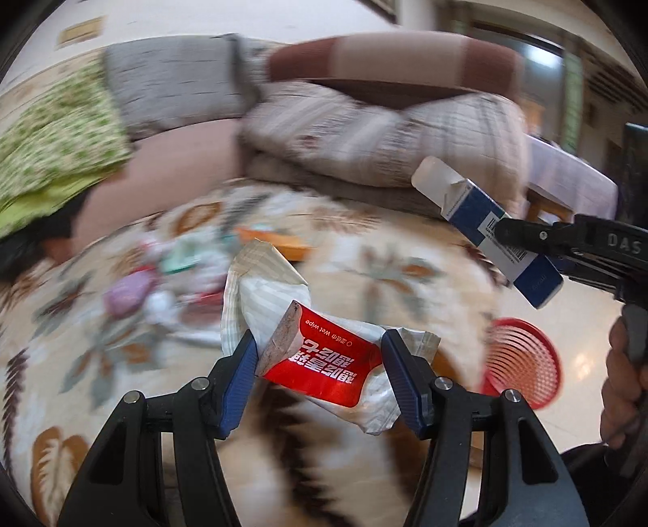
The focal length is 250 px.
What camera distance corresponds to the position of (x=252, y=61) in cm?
60.8

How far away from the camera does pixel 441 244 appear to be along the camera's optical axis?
0.394 m

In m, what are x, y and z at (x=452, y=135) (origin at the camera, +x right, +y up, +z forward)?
(0.222, 0.229, 0.339)

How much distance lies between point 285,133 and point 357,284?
1.544ft

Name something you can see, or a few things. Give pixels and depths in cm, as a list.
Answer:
- leaf-patterned bedspread (134, 357): 19.7 cm

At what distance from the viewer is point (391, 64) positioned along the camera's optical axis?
0.524 meters

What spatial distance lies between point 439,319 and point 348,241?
7.62 inches

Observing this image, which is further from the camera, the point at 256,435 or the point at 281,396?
the point at 281,396

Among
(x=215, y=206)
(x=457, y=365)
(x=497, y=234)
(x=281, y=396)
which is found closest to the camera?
(x=497, y=234)

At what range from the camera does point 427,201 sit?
48.7 centimetres

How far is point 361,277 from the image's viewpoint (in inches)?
12.80

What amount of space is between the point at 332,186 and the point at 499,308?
0.456 m

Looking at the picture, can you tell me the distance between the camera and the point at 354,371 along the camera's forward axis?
0.115m

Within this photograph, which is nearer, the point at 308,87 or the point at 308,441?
the point at 308,441

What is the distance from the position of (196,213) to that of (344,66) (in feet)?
2.143

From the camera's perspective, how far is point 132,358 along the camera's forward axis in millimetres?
195

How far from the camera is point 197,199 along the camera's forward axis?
57.5cm

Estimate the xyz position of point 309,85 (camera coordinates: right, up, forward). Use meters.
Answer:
(-0.043, 0.593, 0.644)
